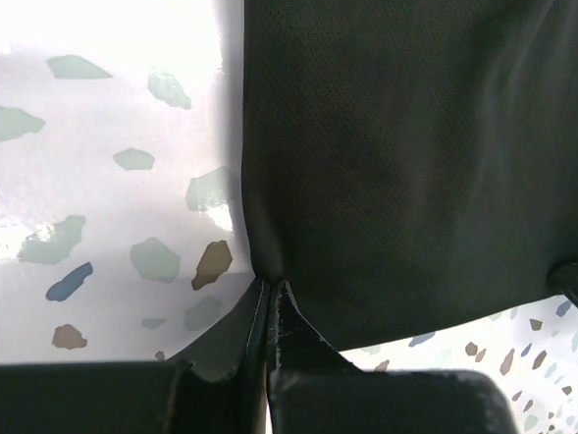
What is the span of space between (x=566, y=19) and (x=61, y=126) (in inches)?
8.25

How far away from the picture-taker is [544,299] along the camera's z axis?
0.249 metres

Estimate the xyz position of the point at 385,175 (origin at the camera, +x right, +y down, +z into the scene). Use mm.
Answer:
(38, -16, 150)

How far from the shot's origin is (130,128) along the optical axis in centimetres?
11.6

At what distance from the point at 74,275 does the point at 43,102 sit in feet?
0.171

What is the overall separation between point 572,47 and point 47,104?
220mm

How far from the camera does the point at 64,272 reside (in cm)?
11.9

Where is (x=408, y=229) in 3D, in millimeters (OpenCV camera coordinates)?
(51, 5, 162)

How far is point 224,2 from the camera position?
117 mm

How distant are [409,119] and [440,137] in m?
0.018

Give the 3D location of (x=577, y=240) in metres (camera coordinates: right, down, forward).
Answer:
(0.171, 0.014, 0.223)

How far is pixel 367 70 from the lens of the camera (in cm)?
13.7

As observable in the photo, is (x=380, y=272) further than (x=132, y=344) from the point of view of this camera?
Yes

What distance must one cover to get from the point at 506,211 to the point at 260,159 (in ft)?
0.448

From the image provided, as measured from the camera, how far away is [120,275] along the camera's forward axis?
0.416 feet

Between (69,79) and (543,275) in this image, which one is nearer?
(69,79)

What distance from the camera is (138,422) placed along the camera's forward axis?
3.2cm

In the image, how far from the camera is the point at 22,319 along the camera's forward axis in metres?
0.118

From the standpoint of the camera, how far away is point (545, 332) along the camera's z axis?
0.859 feet

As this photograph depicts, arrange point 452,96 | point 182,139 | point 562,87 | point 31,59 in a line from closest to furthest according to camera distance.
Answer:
point 31,59, point 182,139, point 452,96, point 562,87

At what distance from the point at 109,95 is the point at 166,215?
0.131 feet

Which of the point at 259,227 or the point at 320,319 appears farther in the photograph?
the point at 320,319

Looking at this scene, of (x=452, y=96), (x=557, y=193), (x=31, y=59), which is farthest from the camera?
(x=557, y=193)
